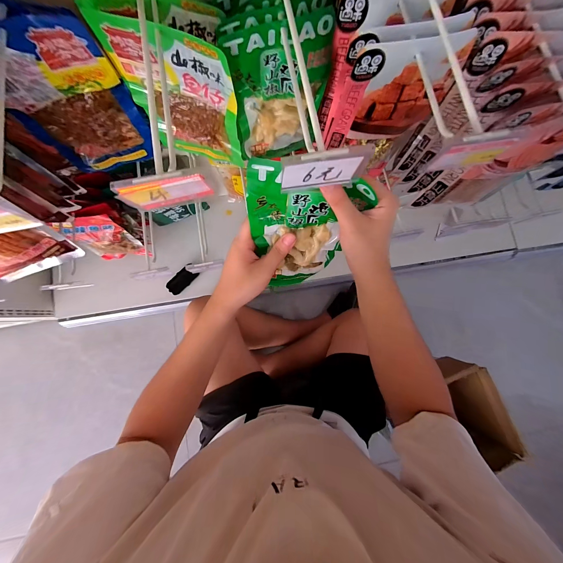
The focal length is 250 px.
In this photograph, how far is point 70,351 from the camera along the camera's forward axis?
96.8 centimetres

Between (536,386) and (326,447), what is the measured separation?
6.270ft

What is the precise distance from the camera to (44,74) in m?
0.322

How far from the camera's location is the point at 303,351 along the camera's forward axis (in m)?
0.822

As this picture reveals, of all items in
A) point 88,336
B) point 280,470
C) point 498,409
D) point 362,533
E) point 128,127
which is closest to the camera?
point 362,533

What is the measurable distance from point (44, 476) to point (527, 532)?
1.367 meters

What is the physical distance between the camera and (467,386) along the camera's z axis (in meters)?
0.681

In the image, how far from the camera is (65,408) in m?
0.927

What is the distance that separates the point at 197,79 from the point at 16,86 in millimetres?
237

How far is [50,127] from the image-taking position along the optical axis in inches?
15.34

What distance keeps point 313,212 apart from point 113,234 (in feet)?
1.964

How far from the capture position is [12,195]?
0.393 m

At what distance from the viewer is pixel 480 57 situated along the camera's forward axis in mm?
302

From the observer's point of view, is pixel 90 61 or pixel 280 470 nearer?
pixel 280 470

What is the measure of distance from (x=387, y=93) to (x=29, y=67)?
17.79 inches

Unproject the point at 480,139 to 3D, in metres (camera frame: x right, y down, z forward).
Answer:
(0.176, -0.126, 0.220)

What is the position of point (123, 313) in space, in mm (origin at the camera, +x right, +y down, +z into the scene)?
(-578, 118, 914)

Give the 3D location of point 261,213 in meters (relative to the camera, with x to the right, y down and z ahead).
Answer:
(-0.024, -0.081, 0.299)

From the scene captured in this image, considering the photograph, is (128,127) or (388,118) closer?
(388,118)

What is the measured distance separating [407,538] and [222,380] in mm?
514

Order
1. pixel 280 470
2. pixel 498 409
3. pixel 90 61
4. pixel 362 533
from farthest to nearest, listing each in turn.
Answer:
pixel 498 409
pixel 90 61
pixel 280 470
pixel 362 533

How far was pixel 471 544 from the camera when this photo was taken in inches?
7.76

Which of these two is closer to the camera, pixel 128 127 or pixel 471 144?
pixel 471 144
